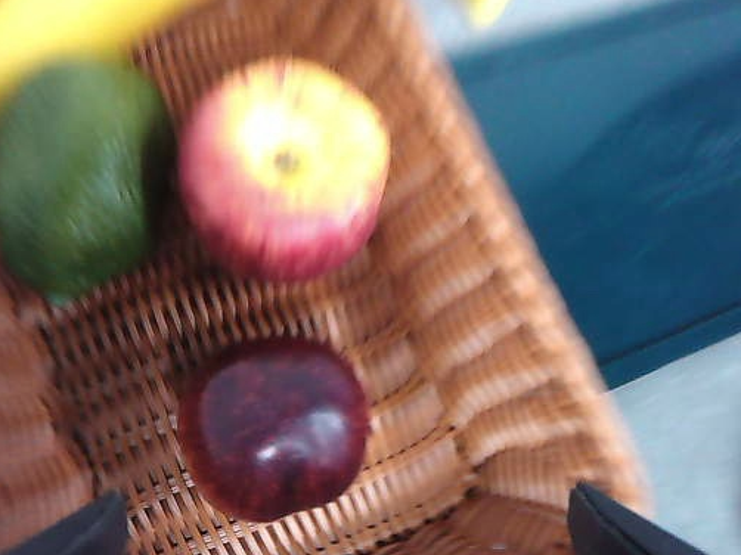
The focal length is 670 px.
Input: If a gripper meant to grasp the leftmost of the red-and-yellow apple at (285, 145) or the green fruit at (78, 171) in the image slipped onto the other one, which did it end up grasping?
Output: the red-and-yellow apple
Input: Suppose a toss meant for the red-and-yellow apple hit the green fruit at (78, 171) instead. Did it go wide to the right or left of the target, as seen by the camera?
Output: left
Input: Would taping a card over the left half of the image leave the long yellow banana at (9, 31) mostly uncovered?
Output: no
